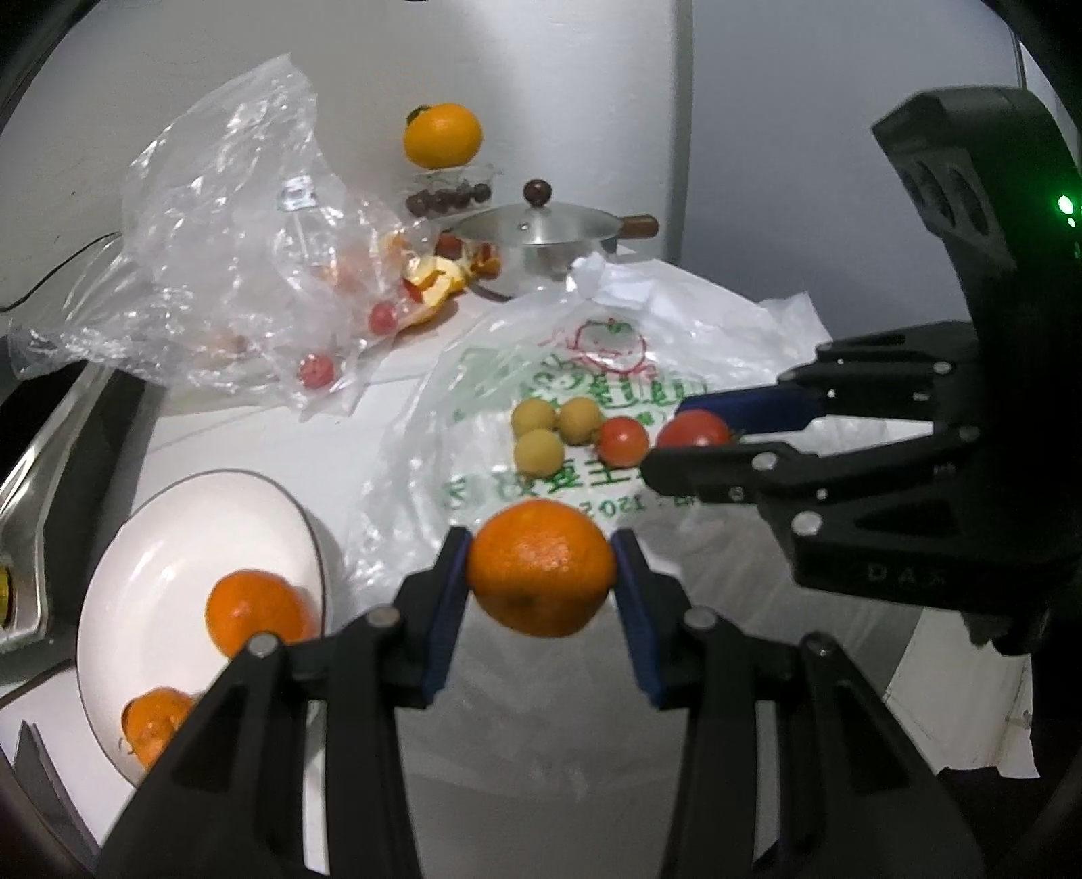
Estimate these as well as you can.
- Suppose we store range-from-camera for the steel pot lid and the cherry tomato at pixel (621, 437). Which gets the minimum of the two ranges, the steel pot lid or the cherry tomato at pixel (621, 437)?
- The cherry tomato.
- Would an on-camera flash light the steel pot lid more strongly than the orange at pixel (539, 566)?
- No.
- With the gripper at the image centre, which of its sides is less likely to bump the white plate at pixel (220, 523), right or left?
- Right.
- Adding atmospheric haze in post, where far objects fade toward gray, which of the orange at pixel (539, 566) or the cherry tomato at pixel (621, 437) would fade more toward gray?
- The cherry tomato.
